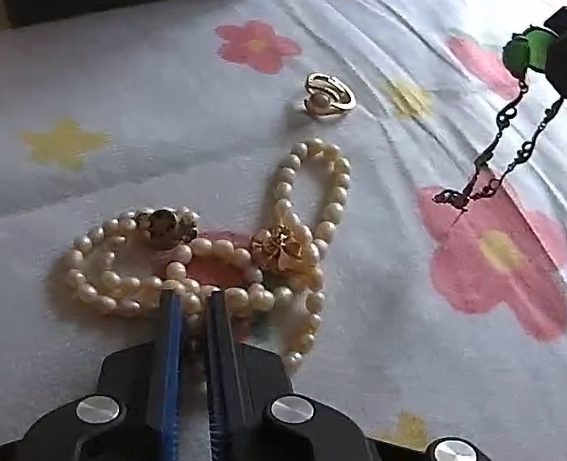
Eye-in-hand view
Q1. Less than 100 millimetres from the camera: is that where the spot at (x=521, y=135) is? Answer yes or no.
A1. no

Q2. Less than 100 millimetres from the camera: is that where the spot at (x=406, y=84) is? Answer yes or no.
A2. no

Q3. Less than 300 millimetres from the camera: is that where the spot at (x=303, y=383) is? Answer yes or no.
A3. yes

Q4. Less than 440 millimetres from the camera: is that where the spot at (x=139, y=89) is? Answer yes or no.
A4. yes

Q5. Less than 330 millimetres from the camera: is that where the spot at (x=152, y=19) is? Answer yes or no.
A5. yes

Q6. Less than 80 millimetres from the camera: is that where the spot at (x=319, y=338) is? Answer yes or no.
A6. no

